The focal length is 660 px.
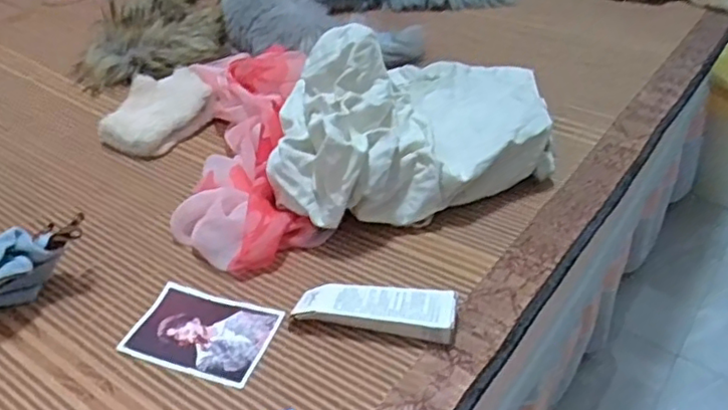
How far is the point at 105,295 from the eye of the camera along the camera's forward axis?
0.544 m

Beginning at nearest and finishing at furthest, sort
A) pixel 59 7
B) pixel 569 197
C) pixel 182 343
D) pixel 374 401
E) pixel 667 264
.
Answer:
pixel 374 401, pixel 182 343, pixel 569 197, pixel 59 7, pixel 667 264

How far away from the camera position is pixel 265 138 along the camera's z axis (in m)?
0.643

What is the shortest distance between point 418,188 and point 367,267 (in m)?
0.084

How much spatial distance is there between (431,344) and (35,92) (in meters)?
0.624

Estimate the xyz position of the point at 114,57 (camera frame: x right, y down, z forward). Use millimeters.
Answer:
(-317, -187, 830)

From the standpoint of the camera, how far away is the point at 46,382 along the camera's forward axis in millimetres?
470

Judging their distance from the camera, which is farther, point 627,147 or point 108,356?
point 627,147

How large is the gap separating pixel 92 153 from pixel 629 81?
0.699 meters

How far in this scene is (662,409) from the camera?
1.047 meters

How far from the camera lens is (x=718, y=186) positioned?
191.8 centimetres

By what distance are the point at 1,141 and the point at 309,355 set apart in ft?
1.607

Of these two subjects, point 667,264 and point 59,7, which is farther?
point 667,264

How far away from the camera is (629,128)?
0.764 m

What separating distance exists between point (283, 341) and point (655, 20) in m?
0.879

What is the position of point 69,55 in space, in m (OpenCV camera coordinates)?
(-0.409, -0.207, 0.908)

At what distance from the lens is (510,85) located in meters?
0.729

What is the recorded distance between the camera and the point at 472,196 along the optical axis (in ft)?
1.998

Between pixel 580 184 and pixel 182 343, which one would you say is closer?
pixel 182 343

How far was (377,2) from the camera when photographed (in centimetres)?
108.2

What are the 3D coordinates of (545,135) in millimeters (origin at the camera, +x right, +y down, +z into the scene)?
(174, -67, 628)

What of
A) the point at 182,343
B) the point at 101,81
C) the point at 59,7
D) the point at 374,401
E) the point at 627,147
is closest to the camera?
the point at 374,401

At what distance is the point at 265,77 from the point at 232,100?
5.4 centimetres
